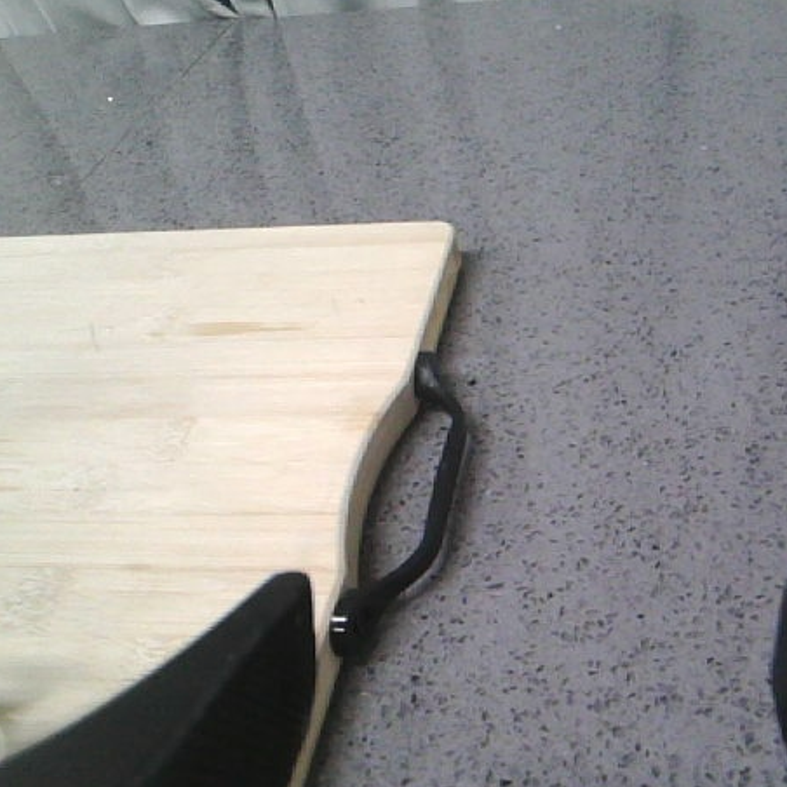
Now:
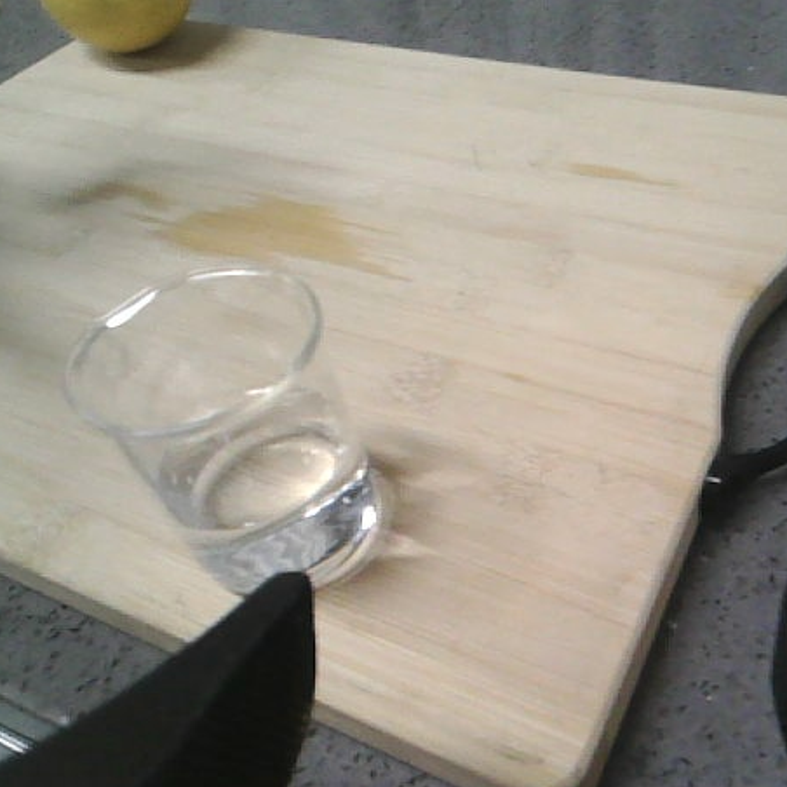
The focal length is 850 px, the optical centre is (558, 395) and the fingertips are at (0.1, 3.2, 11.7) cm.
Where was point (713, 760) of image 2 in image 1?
out of view
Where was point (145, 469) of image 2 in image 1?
out of view
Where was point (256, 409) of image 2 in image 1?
out of view
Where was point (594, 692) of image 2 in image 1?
out of view
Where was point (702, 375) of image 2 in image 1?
[326, 515]
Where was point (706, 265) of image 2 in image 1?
[328, 402]
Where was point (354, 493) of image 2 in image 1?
out of view
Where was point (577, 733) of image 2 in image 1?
out of view
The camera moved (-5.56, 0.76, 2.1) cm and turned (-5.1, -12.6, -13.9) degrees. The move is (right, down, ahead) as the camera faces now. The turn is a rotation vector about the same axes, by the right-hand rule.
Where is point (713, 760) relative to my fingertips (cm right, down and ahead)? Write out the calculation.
Match in image 1: out of view, so can't triangulate
Depth by eye: about 18.0 cm
Right of the camera = (x - centre x) * depth / focal length = (713 - 558) * 18.0 / 850 = 3.3 cm
Down from the camera = (y - centre y) * depth / focal length = (760 - 395) * 18.0 / 850 = 7.7 cm
From the fingertips = (right, down, depth) - fingertips = (3.3, 7.7, 18.0) - (0.1, 3.2, 11.7) = (3.2, 4.5, 6.3) cm
Between the fingers? no
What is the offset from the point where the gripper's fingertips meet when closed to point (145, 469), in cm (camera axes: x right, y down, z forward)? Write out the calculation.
Match in image 1: out of view, so can't triangulate
Depth by eye: about 16.8 cm
Right of the camera = (x - centre x) * depth / focal length = (145 - 558) * 16.8 / 850 = -8.2 cm
Down from the camera = (y - centre y) * depth / focal length = (469 - 395) * 16.8 / 850 = 1.5 cm
From the fingertips = (right, down, depth) - fingertips = (-8.2, 1.5, 16.8) - (0.1, 3.2, 11.7) = (-8.3, -1.7, 5.1) cm
Between the fingers? no
